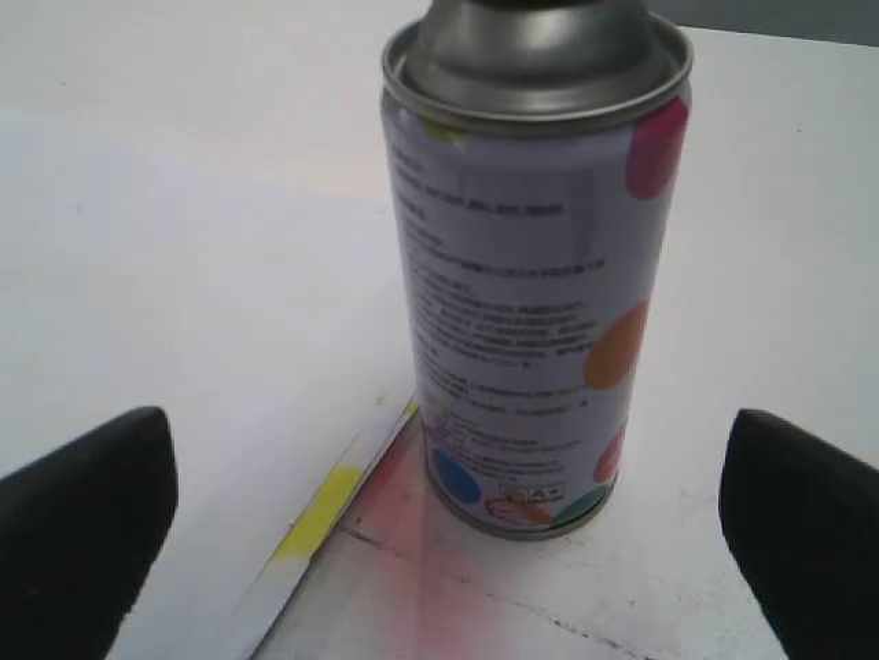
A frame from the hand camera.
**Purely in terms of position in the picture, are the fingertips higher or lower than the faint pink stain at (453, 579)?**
The fingertips are higher in the picture.

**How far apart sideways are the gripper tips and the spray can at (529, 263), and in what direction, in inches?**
The lateral move that lines the hand up with the spray can at (529, 263) is 0.6 inches right.

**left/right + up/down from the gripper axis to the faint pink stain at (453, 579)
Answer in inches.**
In the gripper's own frame, pointing the fingers straight at the faint pink stain at (453, 579) calls for a shift of 0.1 inches right and 2.5 inches down.

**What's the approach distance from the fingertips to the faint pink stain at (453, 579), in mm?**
Only counting the approach direction, the faint pink stain at (453, 579) is forward of the fingertip plane by 48 millimetres.

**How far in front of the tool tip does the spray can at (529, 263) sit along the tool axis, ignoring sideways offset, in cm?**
The axial distance from the jaws to the spray can at (529, 263) is 1.9 centimetres.

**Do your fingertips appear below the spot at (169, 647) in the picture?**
No.

